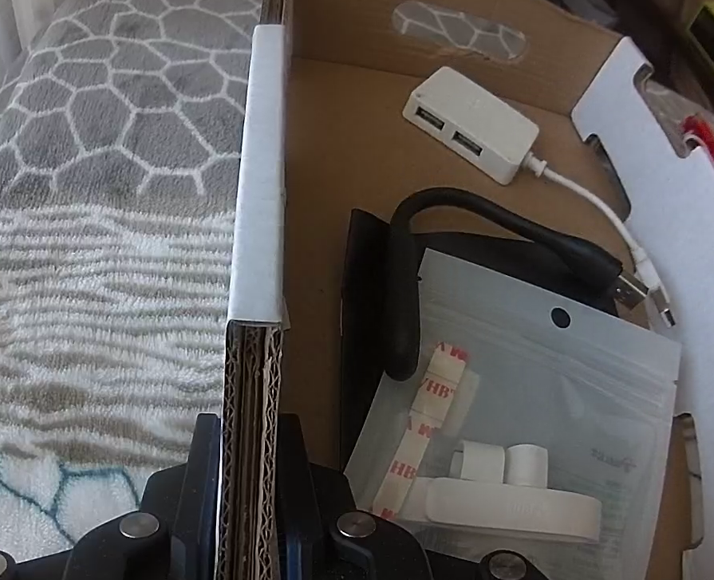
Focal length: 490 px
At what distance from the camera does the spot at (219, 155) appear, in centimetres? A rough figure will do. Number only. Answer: 17
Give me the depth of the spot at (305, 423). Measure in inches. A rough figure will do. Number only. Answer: 5
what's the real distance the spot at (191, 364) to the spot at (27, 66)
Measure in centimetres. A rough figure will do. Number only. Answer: 18
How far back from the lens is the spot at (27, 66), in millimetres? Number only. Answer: 182
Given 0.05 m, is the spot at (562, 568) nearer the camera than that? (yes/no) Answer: No.
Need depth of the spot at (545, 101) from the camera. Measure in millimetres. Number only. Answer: 240
